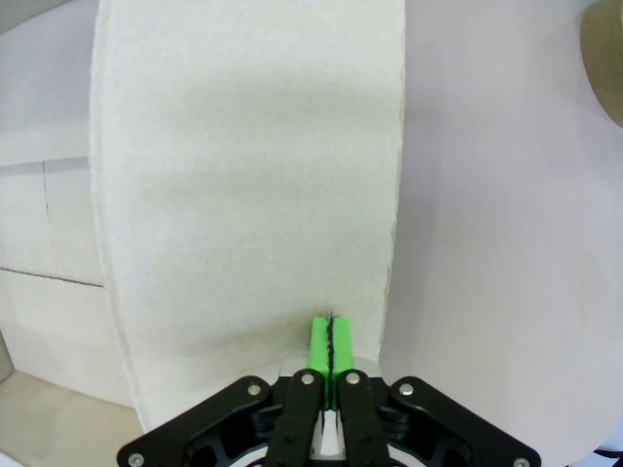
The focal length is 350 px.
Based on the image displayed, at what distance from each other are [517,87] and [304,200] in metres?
0.16

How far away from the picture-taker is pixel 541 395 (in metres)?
0.23

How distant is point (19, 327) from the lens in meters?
0.26

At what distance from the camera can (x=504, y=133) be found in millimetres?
184

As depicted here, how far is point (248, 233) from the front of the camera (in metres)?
0.14

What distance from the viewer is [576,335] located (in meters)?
0.22

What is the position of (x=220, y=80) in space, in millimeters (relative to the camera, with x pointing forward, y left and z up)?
(120, 30, 61)

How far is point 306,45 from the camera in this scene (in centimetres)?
11.8

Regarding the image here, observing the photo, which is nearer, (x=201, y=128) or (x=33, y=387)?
(x=201, y=128)

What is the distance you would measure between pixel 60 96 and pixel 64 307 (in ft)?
0.56

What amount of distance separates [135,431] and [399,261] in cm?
25.9

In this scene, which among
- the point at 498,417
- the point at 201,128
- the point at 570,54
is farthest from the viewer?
the point at 498,417

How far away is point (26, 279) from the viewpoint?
24.5cm

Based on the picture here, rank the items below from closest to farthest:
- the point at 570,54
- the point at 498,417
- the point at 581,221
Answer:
the point at 570,54
the point at 581,221
the point at 498,417

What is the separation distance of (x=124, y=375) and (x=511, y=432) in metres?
0.35

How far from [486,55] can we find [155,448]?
241mm

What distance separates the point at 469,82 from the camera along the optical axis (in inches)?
7.00

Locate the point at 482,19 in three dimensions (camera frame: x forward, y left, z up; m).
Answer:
(0.164, -0.110, 0.136)

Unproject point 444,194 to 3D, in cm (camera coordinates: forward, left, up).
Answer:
(19.8, -8.5, 2.9)

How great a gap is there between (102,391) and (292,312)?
24.2cm

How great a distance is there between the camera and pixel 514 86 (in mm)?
175

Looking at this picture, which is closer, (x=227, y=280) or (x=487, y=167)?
(x=227, y=280)

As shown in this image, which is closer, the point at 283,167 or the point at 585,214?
the point at 283,167
